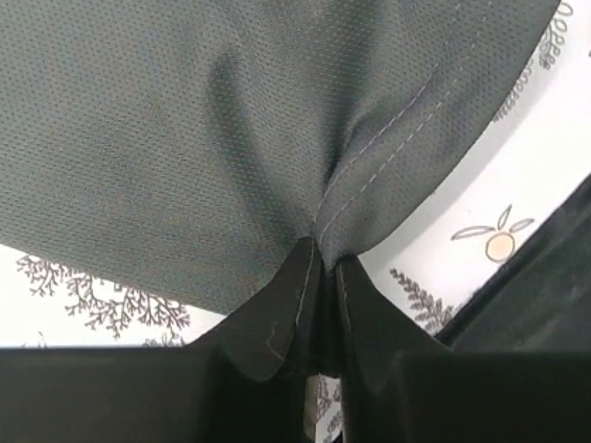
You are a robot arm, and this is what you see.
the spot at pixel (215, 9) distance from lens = 13.4 centimetres
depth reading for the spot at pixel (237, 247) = 15.3 centimetres
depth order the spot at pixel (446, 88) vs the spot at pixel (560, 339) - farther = The spot at pixel (560, 339)
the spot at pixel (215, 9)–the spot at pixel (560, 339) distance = 13.1 centimetres
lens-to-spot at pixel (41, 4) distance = 13.9 centimetres
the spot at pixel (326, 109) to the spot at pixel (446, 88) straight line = 3.0 centimetres
